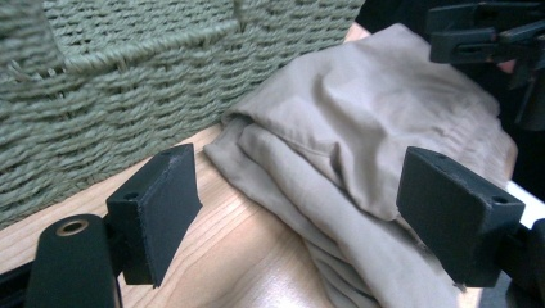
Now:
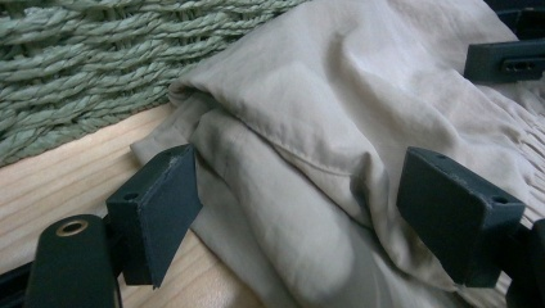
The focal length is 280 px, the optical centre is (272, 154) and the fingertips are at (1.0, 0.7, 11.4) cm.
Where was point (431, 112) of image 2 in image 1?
[376, 119]
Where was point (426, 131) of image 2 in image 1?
[373, 130]
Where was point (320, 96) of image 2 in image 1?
[310, 113]
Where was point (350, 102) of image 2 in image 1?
[328, 116]
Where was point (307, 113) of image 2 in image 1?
[303, 123]
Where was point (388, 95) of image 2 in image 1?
[351, 111]
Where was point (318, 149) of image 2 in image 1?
[310, 141]
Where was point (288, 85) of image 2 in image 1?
[291, 108]
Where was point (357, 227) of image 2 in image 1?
[335, 186]
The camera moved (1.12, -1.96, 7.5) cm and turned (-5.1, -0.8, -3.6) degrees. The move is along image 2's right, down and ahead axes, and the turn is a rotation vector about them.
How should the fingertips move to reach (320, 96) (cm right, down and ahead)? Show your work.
Same point in image 1: (310, 113)
Lens distortion: small
Without the rotation = (310, 113) rotated by (5.1, 0.8, 3.6) degrees = (318, 90)
Shift in y = 90 - 96 = -6 px, too small to triangulate
Estimated depth ≈ 10.1 cm
Right of the camera = (x - centre x) × depth / focal length = (320 - 272) × 10.1 / 280 = 1.7 cm
Down from the camera = (y - centre y) × depth / focal length = (96 - 154) × 10.1 / 280 = -2.1 cm
Offset = (right, down, depth) - fingertips = (1.7, -2.1, 10.1) - (1.0, 0.7, 11.4) = (0.7, -2.8, -1.3) cm
Between the fingers? no
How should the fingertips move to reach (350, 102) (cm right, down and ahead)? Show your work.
Same point in image 1: (328, 116)
Lens distortion: small
Without the rotation = (328, 116) rotated by (5.1, 0.8, 3.6) degrees = (336, 94)
Shift in x = 336 - 350 = -14 px
Pixels from centre = 336 - 272 = 64 px
Depth = (focal length × move right - pixels from centre × move ahead) / shift = (280 × 1.12 - 64 × 7.5) / (-14) = (313.6 - 480) / (-14) = -166.4 / (-14) = 11.9 cm
Right of the camera = (x - centre x) × depth / focal length = (350 - 272) × 11.9 / 280 = 3.3 cm
Down from the camera = (y - centre y) × depth / focal length = (102 - 154) × 11.9 / 280 = -2.2 cm
Offset = (right, down, depth) - fingertips = (3.3, -2.2, 11.9) - (1.0, 0.7, 11.4) = (2.3, -2.9, 0.5) cm
Between the fingers? no
